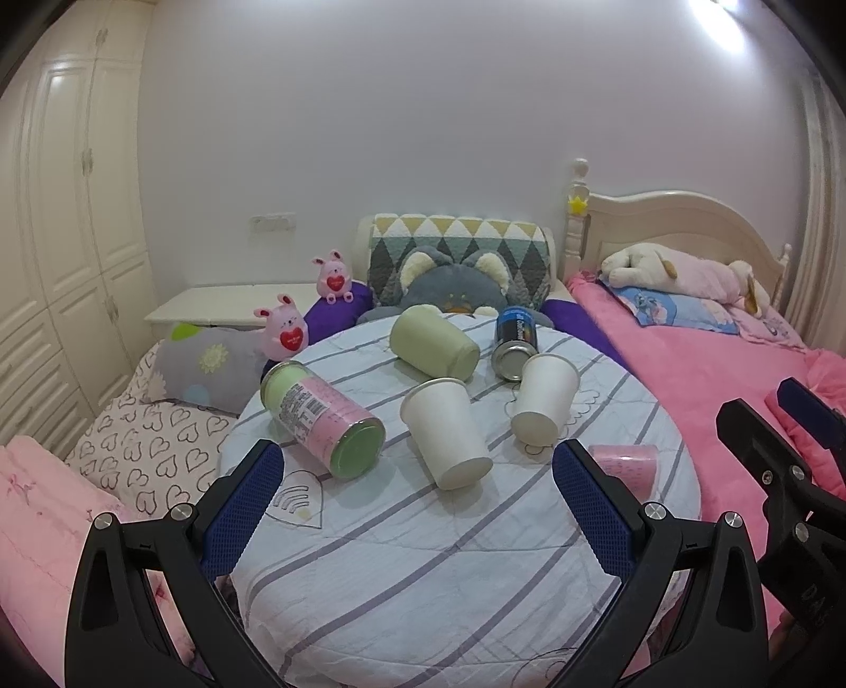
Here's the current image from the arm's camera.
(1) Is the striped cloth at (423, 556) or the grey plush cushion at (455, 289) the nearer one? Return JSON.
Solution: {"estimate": "striped cloth"}
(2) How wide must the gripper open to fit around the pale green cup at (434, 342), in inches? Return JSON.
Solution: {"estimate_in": 2.9}
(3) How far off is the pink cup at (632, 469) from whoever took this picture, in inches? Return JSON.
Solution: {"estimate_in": 8.6}
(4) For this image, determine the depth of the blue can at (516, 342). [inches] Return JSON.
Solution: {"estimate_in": 15.6}
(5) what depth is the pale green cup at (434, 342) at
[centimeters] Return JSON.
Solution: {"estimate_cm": 40.3}
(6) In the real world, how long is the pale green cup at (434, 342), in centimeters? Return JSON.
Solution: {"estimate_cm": 12.2}
